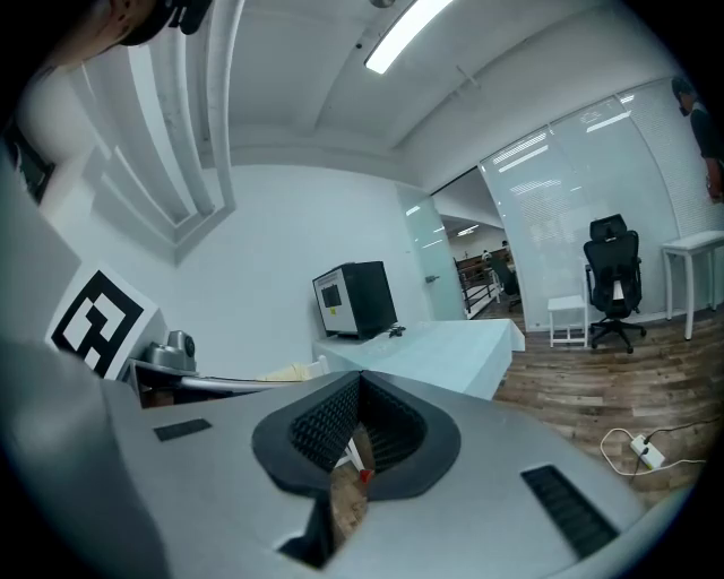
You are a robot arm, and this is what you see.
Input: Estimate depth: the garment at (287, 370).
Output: Measured from the camera, the garment at (287, 370) is 0.57m away.
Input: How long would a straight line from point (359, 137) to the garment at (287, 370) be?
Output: Between point (359, 137) and the garment at (287, 370), the distance is 3.15m.
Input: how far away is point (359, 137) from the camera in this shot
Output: From the lens, point (359, 137) is about 2.18m away.
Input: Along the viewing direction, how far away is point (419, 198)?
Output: In this image, the depth of point (419, 198) is roughly 2.34m.
